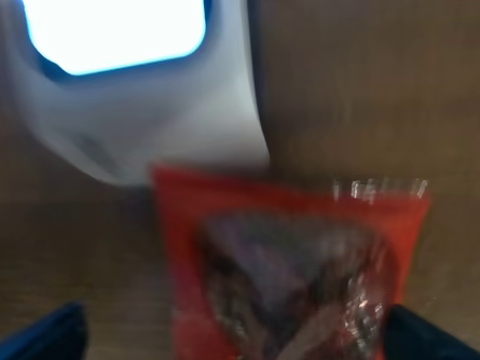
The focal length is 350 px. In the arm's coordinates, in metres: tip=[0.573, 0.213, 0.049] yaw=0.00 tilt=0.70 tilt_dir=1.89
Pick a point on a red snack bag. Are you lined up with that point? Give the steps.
Red snack bag: at (384, 215)
Going straight down, the gripper lands at: (265, 305)
Error right in the picture ≈ 0.049 m
Error up in the picture ≈ 0.036 m
Picture right, in the arm's axes = (cos(yaw), sin(yaw)) = (cos(0.00), sin(0.00)) = (1.000, 0.000)
Picture up, in the arm's axes = (-sin(yaw), cos(yaw)) = (0.000, 1.000)
Move = error right × picture right + error up × picture up = 0.049 × (1.000, 0.000) + 0.036 × (0.000, 1.000) = (0.049, 0.036) m
Goal = tip + move = (0.573, 0.213) + (0.049, 0.036) = (0.622, 0.249) m
Length of the move = √(0.049² + 0.036²) = 0.061 m
Lined up (within 0.02 m)? 0.061 ≥ 0.02, so no
